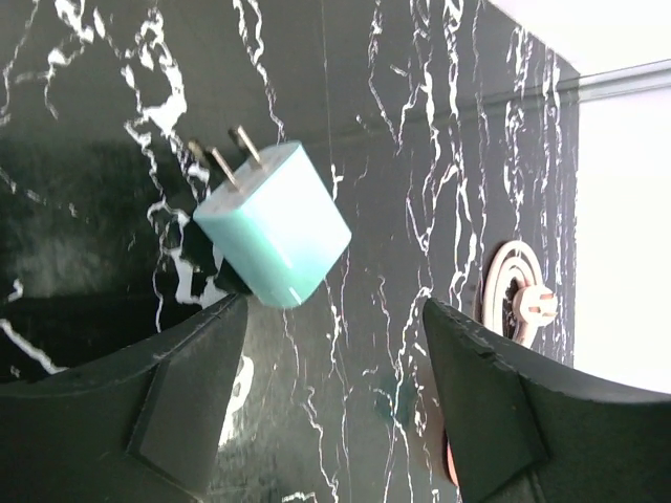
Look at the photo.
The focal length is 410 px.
tool tip to the teal plug at (274,220) along axis: 0.4 inches.
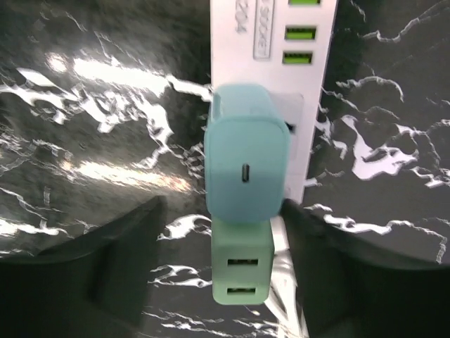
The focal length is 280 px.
tool tip to the white power strip at (250,44) along axis: 1.2 inches.
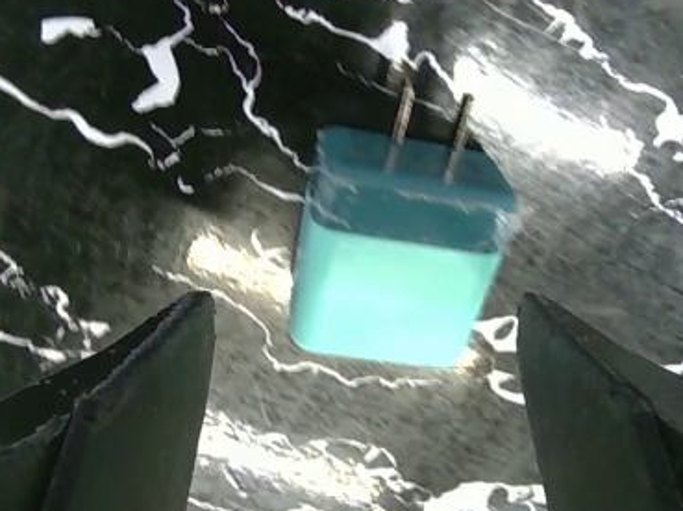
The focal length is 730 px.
tool tip to the teal plug at (408,219) along axis: 0.5 inches.
